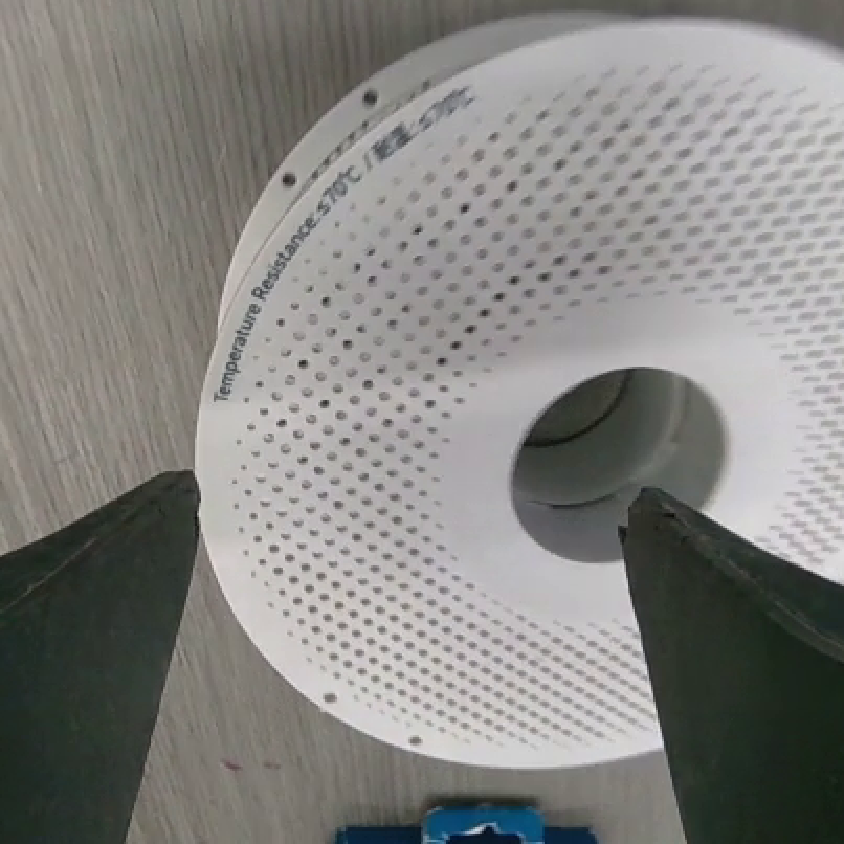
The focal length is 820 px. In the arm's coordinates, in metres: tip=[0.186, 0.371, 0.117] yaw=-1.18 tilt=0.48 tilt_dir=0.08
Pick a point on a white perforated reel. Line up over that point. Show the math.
White perforated reel: pixel (681, 254)
Going straight down, the gripper lands at: (384, 418)
Offset right in the picture ~ 0.063 m
Offset up in the picture ~ 0.036 m
Picture right, in the arm's axes = (cos(yaw), sin(yaw)) = (cos(-1.18), sin(-1.18)) = (0.381, -0.925)
Picture up, in the arm's axes = (-sin(yaw), cos(yaw)) = (0.925, 0.381)
Move = offset right * picture right + offset up * picture up = 0.063 * (0.381, -0.925) + 0.036 * (0.925, 0.381) = (0.057, -0.045) m
Goal = tip + move = (0.186, 0.371) + (0.057, -0.045) = (0.243, 0.326) m
Length of the move = sqrt(0.057**2 + (-0.045)**2) = 0.073 m
Lined up to begin with (within 0.02 m)? 0.073 >= 0.02, so no
